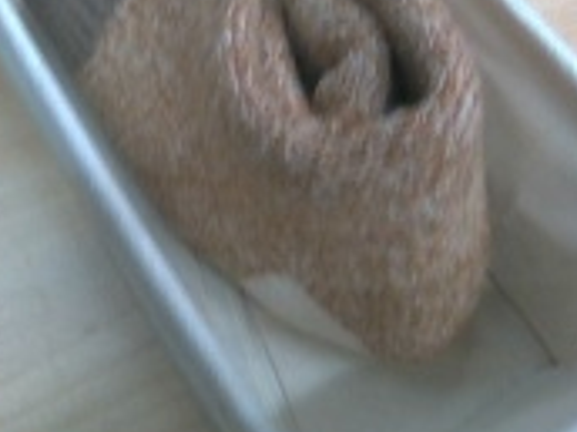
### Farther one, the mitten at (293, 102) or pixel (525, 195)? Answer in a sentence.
Between pixel (525, 195) and the mitten at (293, 102), the one that lies farther from the camera is pixel (525, 195).

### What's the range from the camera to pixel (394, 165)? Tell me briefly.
Measured from the camera, pixel (394, 165) is 0.141m away.

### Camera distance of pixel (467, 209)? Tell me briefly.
From the viewpoint of this photo, pixel (467, 209) is 0.163m away.

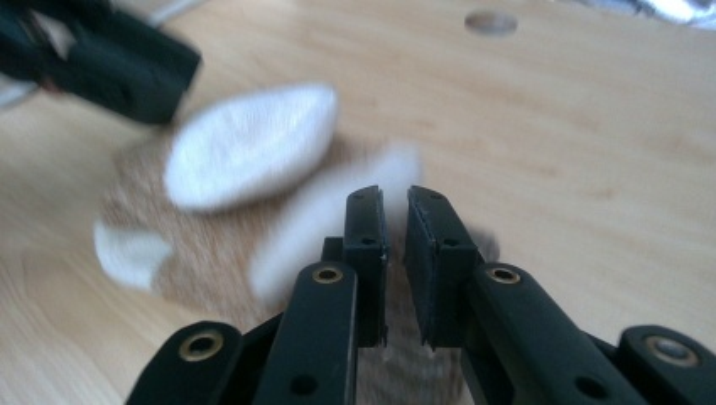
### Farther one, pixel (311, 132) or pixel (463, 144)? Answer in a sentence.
Between pixel (463, 144) and pixel (311, 132), the one that lies farther from the camera is pixel (463, 144).

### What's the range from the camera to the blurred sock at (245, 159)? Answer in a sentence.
Measured from the camera, the blurred sock at (245, 159) is 0.127m away.

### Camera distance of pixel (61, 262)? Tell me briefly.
From the viewpoint of this photo, pixel (61, 262) is 0.207m away.

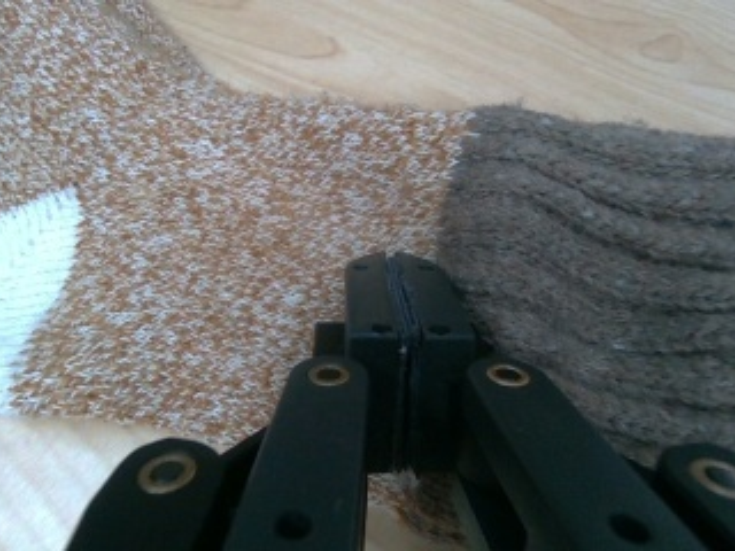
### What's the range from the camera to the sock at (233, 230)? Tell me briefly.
Measured from the camera, the sock at (233, 230) is 0.119m away.

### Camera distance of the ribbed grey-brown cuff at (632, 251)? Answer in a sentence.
From the viewpoint of this photo, the ribbed grey-brown cuff at (632, 251) is 0.105m away.

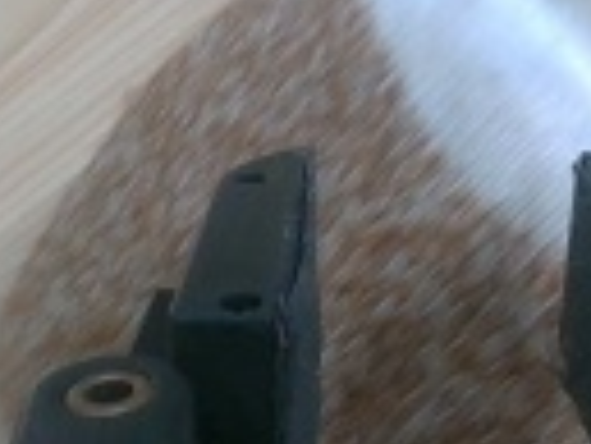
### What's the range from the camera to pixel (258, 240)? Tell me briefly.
Measured from the camera, pixel (258, 240) is 0.087m away.

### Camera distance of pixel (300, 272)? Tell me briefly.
From the viewpoint of this photo, pixel (300, 272) is 0.086m away.

